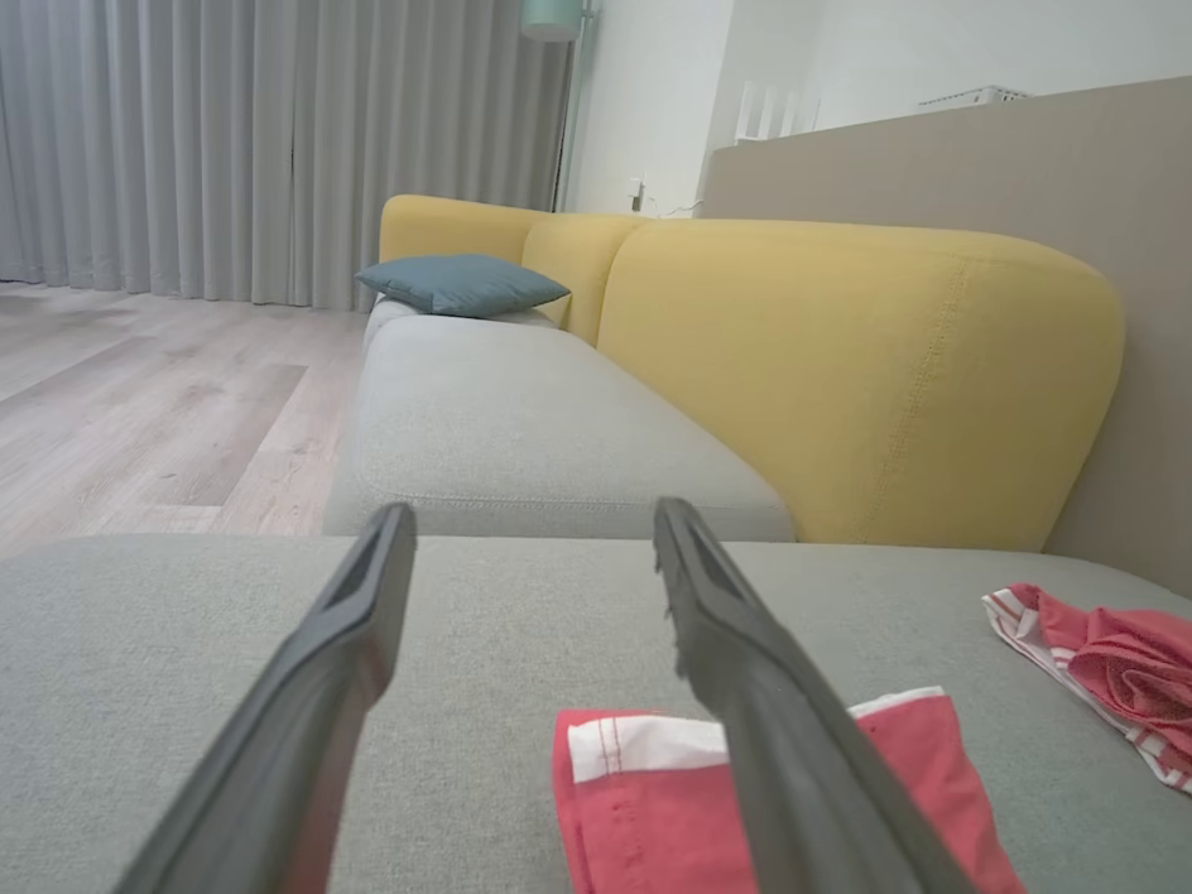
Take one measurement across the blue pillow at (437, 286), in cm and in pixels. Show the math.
Actual span ≈ 58.3 cm
Opposite edges: (368, 286), (562, 286)
Apparent span = 562 - 368 = 194 px
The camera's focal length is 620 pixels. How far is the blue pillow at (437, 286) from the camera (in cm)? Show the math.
Distance = focal length × actual span / apparent span = 620 × 58.3 / 194 = 186.3 cm
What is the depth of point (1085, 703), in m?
0.368
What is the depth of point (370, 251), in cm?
355.3
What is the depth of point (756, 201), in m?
1.563
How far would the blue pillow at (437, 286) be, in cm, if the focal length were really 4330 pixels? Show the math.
Distance = focal length × actual span / apparent span = 4330 × 58.3 / 194 = 1301.2 cm
